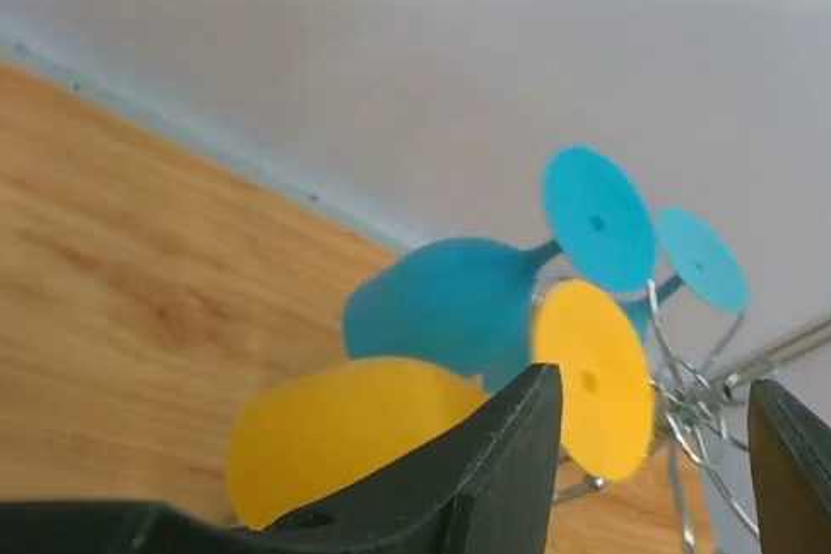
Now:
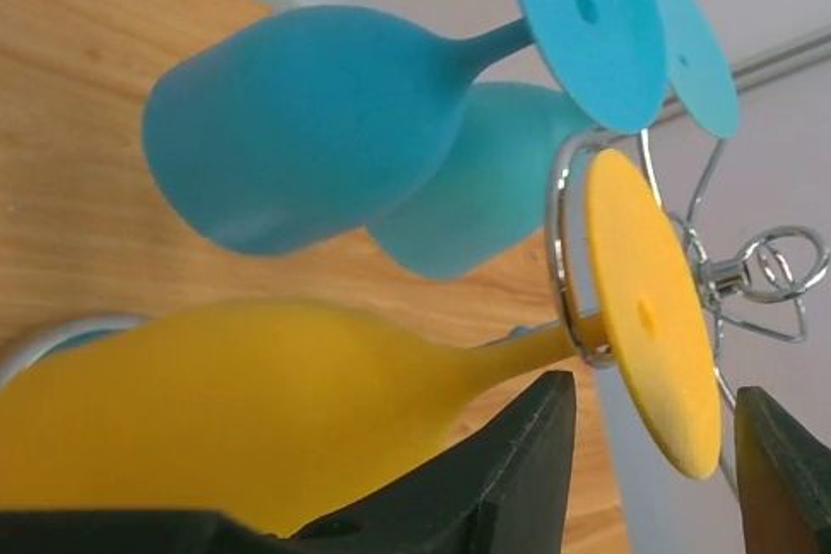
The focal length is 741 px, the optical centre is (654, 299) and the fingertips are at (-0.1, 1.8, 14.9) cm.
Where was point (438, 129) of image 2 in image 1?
[512, 307]
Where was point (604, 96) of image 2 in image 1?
[604, 271]
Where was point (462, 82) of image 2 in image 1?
[527, 276]
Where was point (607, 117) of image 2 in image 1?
[605, 282]
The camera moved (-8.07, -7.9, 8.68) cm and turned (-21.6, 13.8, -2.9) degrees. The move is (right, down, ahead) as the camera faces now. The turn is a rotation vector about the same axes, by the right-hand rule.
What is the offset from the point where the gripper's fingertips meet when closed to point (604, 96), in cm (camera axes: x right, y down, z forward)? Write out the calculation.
Same point in image 1: (604, 271)
Lens distortion: small
Corrected for the turn = (604, 271) rotated by (21.6, -13.8, 2.9) degrees = (411, -46)
Shift in x = 411 − 604 = -193 px
Pixels from centre = 411 − 654 = -243 px
Depth = (focal length × move right − pixels from centre × move ahead) ÷ shift = (741 × (-8.07) − (-243) × 8.68) ÷ (-193) = (-5979.87 − (-2109.24)) ÷ (-193) = -3870.63 ÷ (-193) = 20.1 cm
Right of the camera = (x − centre x) × depth ÷ focal length = (604 − 654) × 20.1 ÷ 741 = -1.4 cm
Down from the camera = (y − centre y) × depth ÷ focal length = (96 − 299) × 20.1 ÷ 741 = -5.5 cm
Offset = (right, down, depth) − fingertips = (-1.4, -5.5, 20.1) − (-0.1, 1.8, 14.9) = (-1.3, -7.3, 5.2) cm
Between the fingers? no
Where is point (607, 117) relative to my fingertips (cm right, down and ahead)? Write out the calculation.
Same point in image 1: (605, 282)
Lens distortion: small
Corrected for the turn = (605, 282) rotated by (21.6, -13.8, 2.9) degrees = (413, -32)
Shift in x = 413 − 607 = -194 px
Pixels from centre = 413 − 654 = -241 px
Depth = (focal length × move right − pixels from centre × move ahead) ÷ shift = (741 × (-8.07) − (-241) × 8.68) ÷ (-194) = (-5979.87 − (-2091.88)) ÷ (-194) = -3887.99 ÷ (-194) = 20.0 cm
Right of the camera = (x − centre x) × depth ÷ focal length = (607 − 654) × 20.0 ÷ 741 = -1.3 cm
Down from the camera = (y − centre y) × depth ÷ focal length = (117 − 299) × 20.0 ÷ 741 = -4.9 cm
Offset = (right, down, depth) − fingertips = (-1.3, -4.9, 20.0) − (-0.1, 1.8, 14.9) = (-1.2, -6.7, 5.1) cm
Between the fingers? no
